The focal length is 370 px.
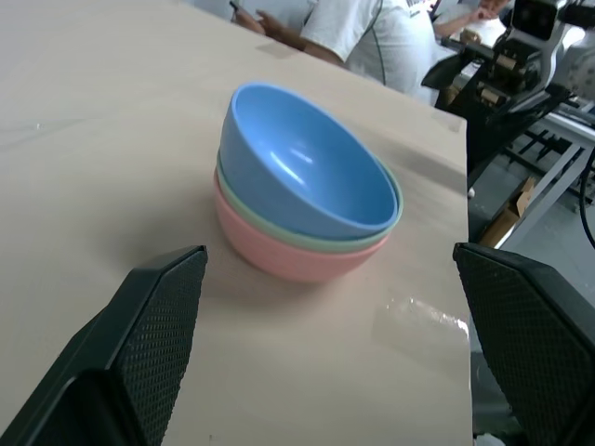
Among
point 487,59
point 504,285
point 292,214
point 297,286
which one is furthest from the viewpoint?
point 487,59

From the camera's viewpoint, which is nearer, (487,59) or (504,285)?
(504,285)

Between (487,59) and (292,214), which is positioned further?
(487,59)

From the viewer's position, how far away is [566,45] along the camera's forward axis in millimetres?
343

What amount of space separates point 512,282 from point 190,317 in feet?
0.236

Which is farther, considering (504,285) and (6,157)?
(6,157)

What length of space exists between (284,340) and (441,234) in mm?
232

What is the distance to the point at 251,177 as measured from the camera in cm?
20.2

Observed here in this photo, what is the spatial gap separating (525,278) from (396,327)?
0.213 m

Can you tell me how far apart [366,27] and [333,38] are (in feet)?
0.366

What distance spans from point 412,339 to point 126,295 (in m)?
0.244

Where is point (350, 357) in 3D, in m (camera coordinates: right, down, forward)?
(0.035, 0.088, 0.242)

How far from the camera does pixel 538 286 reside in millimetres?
70

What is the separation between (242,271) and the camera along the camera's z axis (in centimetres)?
26.4

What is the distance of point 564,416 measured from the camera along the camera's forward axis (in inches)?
2.45

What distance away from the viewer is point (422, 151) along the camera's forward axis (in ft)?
1.820

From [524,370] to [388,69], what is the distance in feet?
3.951

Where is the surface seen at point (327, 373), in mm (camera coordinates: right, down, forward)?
(19, 93, 227)

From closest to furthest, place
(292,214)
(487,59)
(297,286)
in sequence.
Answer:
(292,214)
(297,286)
(487,59)

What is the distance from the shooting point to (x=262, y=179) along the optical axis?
0.198m

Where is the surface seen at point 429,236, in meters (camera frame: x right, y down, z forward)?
(0.136, 0.012, 0.378)

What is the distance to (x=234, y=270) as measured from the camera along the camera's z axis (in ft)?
0.858

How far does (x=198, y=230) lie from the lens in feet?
0.918
